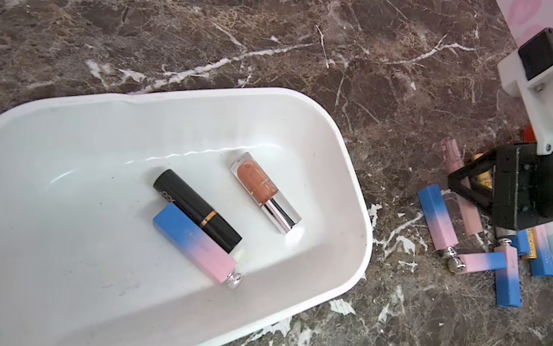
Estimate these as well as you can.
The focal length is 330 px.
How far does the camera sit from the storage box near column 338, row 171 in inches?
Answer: about 11.4 inches
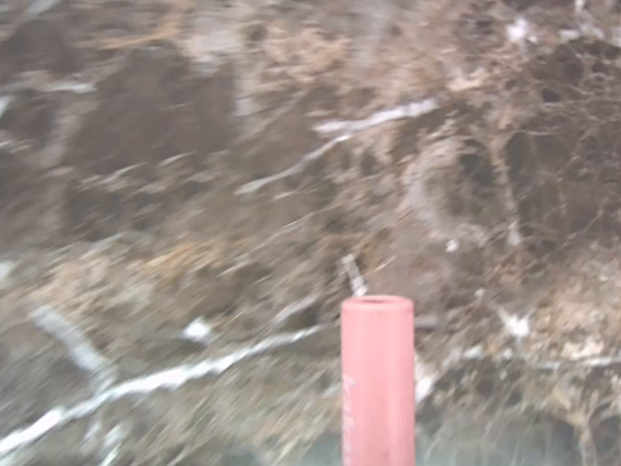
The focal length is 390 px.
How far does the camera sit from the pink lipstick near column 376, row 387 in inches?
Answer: about 3.0 inches
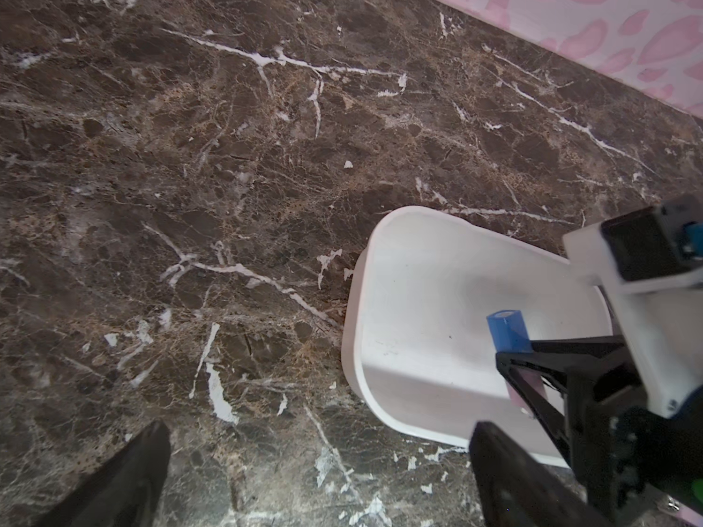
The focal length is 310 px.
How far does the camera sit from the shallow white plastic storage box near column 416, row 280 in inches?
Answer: about 12.9 inches
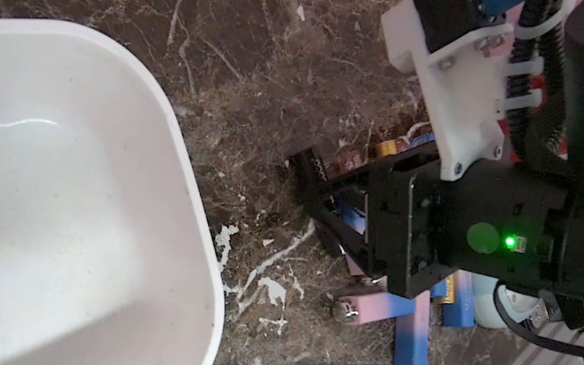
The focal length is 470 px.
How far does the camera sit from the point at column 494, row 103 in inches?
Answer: about 10.5 inches
